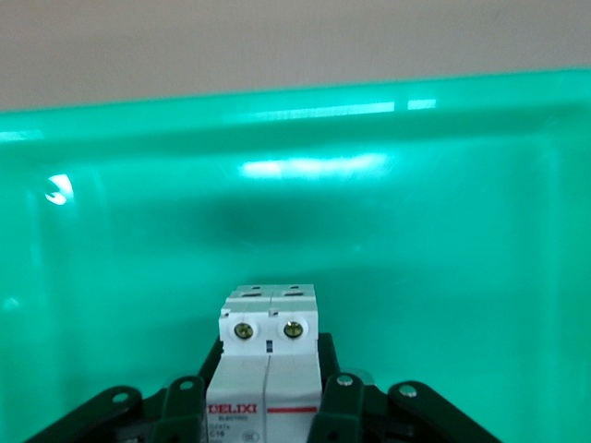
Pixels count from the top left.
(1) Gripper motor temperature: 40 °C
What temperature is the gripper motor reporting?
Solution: The gripper motor is reporting 40 °C.
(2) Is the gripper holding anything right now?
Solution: Yes, it is holding a white electrical device between its two fingers.
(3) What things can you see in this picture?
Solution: A circuit breaker, gripper fingers, a plastic bin and a plain surface behind it
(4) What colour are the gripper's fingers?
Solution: Black
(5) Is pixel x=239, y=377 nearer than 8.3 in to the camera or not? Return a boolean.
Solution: True
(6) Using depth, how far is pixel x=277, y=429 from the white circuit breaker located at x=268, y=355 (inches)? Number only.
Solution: 1.0
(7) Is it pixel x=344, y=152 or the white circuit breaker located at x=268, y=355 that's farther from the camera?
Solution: pixel x=344, y=152
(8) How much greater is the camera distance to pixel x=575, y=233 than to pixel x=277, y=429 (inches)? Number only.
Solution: 2.9
